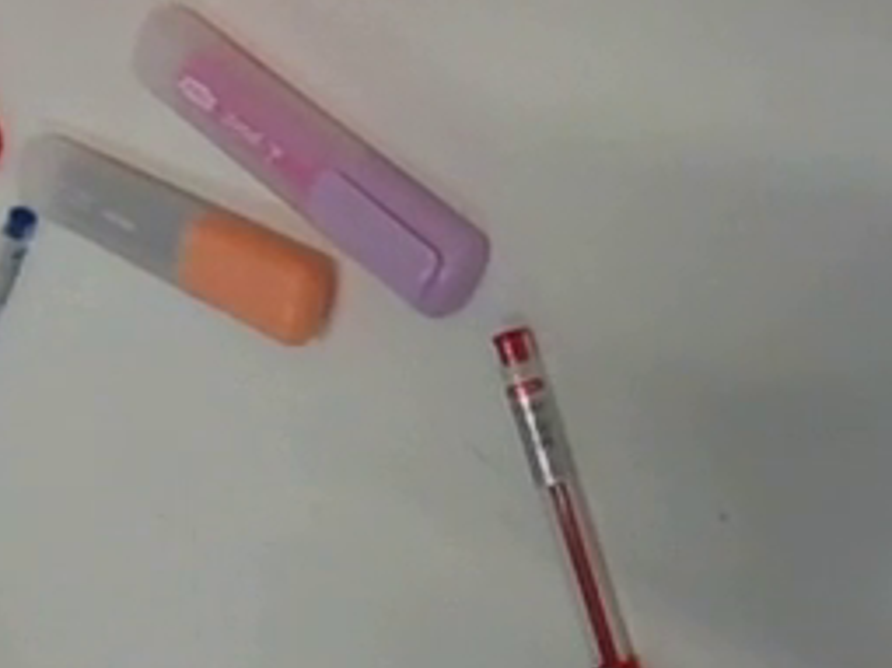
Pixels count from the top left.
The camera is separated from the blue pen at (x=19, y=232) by forty-three centimetres.
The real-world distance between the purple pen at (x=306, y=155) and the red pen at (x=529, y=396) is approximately eight centimetres.
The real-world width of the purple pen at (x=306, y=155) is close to two centimetres.
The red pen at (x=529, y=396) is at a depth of thirty-three centimetres.
